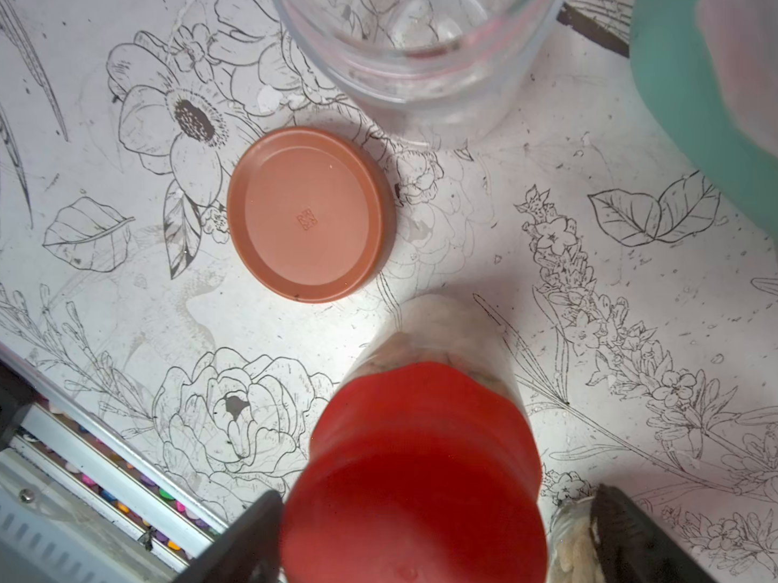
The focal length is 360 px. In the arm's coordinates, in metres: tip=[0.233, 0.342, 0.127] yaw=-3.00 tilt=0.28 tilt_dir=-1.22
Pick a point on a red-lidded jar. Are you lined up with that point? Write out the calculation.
Red-lidded jar: pixel (414, 547)
Going straight down, the gripper lands at: (441, 512)
Offset right in the image ≈ -0.005 m
Offset up in the image ≈ 0.005 m (measured in the arm's xy plane; from this camera angle, the point appears below the landing spot)
Image right, in the arm's axes = (cos(yaw), sin(yaw)) = (cos(-3.00), sin(-3.00)) = (-0.990, -0.141)
Image up, in the arm's axes = (-sin(yaw), cos(yaw)) = (0.141, -0.990)
Move = offset right × image right + offset up × image up = -0.005 × (-0.990, -0.141) + 0.005 × (0.141, -0.990) = (0.006, -0.004) m
Target = tip + move = (0.233, 0.342) + (0.006, -0.004) = (0.239, 0.338) m
Distance to move = √(0.006² + (-0.004)²) = 0.007 m
Lined up (within 0.02 m)? 0.007 < 0.02, so yes
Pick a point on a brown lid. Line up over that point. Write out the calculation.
Brown lid: pixel (310, 203)
Going straight down, the gripper lands at: (441, 512)
Offset right in the image ≈ -0.071 m
Offset up in the image ≈ 0.080 m
Image right, in the arm's axes = (cos(yaw), sin(yaw)) = (cos(-3.00), sin(-3.00)) = (-0.990, -0.141)
Image up, in the arm's axes = (-sin(yaw), cos(yaw)) = (0.141, -0.990)
Move = offset right × image right + offset up × image up = -0.071 × (-0.990, -0.141) + 0.080 × (0.141, -0.990) = (0.082, -0.069) m
Target = tip + move = (0.233, 0.342) + (0.082, -0.069) = (0.315, 0.273) m
Distance to move = √(0.082² + (-0.069)²) = 0.107 m
Already lined up (within 0.02 m)? 0.107 ≥ 0.02, so no
